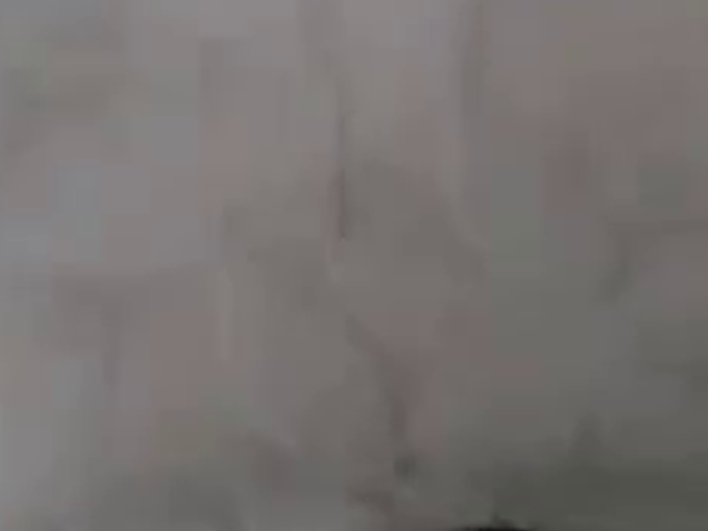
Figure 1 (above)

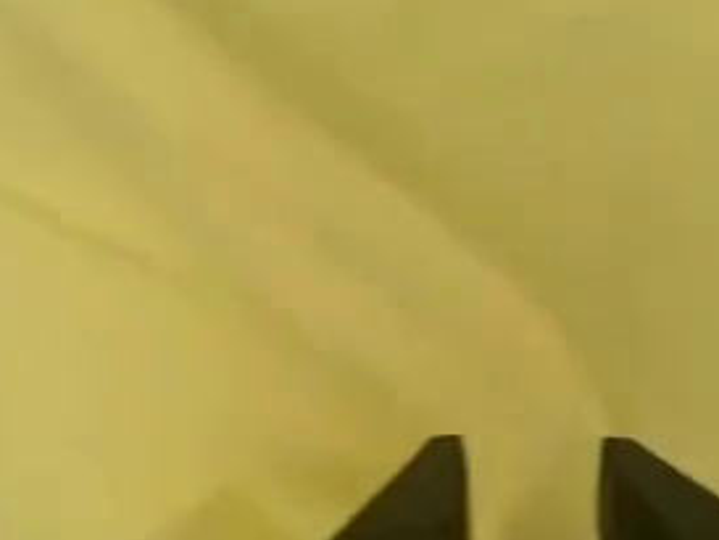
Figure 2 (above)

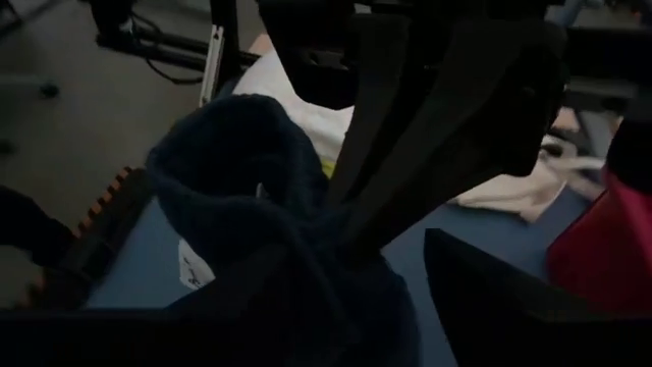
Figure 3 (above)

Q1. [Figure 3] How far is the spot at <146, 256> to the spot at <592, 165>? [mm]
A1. 742mm

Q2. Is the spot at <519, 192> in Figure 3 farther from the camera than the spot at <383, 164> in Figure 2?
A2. Yes

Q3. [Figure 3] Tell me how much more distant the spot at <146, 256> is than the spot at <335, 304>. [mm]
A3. 336mm

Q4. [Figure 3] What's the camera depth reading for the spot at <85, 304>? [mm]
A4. 388mm

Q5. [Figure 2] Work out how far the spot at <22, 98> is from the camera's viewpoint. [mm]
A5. 188mm

